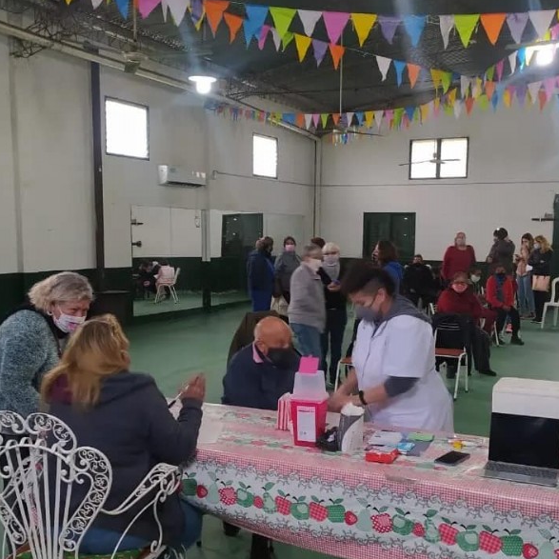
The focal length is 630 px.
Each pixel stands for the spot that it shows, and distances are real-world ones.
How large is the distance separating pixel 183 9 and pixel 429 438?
13.0ft

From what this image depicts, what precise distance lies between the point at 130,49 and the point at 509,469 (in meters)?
4.22

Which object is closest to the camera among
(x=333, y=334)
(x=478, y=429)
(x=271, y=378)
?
(x=271, y=378)

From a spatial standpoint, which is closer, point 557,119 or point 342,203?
point 557,119

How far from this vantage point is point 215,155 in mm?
11712

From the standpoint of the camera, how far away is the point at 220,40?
898 centimetres

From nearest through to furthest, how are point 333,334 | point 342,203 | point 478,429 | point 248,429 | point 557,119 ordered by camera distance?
point 248,429, point 478,429, point 333,334, point 557,119, point 342,203

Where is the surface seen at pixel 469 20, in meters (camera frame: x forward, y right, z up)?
(5.15, 1.52, 2.07)

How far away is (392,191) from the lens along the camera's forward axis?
14053 millimetres

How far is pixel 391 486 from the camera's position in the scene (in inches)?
72.5

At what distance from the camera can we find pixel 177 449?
195 cm

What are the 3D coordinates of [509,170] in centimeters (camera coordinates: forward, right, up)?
(1286, 468, 220)

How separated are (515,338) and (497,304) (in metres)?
0.85

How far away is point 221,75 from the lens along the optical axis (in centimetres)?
1062

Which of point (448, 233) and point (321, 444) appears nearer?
point (321, 444)

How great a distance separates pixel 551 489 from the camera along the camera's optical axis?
5.66ft

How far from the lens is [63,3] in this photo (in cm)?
777

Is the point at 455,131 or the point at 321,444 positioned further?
the point at 455,131

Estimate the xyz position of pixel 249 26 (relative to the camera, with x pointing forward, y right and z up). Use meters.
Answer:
(5.41, -0.24, 2.10)

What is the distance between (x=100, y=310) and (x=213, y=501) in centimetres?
201

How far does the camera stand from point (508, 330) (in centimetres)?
942

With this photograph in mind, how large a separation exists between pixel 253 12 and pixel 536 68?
274 inches

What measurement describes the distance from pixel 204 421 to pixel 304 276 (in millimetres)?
2887
